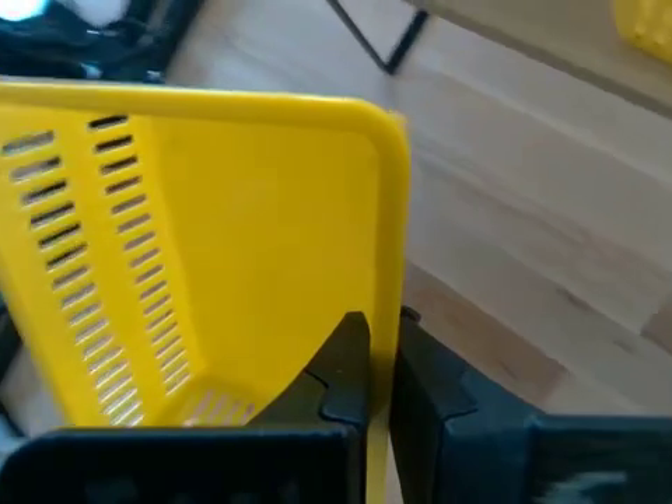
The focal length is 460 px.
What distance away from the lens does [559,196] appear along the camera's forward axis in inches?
12.63

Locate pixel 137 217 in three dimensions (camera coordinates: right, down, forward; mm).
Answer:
(-71, -12, 162)

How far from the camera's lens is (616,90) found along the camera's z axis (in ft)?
0.62

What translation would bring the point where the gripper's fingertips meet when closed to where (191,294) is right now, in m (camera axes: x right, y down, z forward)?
(-0.067, -0.002, 0.072)

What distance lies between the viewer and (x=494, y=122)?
343mm

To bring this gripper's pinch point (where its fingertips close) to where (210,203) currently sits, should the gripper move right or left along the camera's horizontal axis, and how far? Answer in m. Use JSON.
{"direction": "left", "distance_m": 0.054}

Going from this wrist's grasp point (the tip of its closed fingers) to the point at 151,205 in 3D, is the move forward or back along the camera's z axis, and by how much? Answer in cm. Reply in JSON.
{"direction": "forward", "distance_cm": 5.5}

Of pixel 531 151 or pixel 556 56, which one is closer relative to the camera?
pixel 556 56

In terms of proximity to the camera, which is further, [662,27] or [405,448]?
[662,27]

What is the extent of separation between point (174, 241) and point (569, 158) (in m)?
0.28

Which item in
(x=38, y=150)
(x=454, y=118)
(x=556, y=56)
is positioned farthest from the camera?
(x=454, y=118)

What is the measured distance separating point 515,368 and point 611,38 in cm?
21.8

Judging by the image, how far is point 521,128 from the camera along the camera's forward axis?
0.34m

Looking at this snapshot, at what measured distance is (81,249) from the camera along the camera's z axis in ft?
0.48

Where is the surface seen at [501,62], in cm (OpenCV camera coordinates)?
(12.6, -14.4, 34.6)

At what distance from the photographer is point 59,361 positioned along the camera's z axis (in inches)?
5.66

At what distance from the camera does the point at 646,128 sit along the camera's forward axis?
0.30m

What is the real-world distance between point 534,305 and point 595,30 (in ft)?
0.62

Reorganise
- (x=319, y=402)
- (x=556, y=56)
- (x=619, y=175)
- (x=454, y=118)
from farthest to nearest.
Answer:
(x=454, y=118) > (x=619, y=175) > (x=556, y=56) > (x=319, y=402)

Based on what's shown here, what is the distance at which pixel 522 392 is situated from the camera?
0.32 metres

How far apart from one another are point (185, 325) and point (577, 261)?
26.2 cm

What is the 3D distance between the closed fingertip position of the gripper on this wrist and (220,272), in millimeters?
82

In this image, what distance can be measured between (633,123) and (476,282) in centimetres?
14.9

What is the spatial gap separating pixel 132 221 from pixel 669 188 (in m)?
0.32

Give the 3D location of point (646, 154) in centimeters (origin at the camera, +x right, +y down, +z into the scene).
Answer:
(20.7, -6.5, 30.3)

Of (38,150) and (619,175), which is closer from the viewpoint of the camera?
(38,150)

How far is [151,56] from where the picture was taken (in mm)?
455
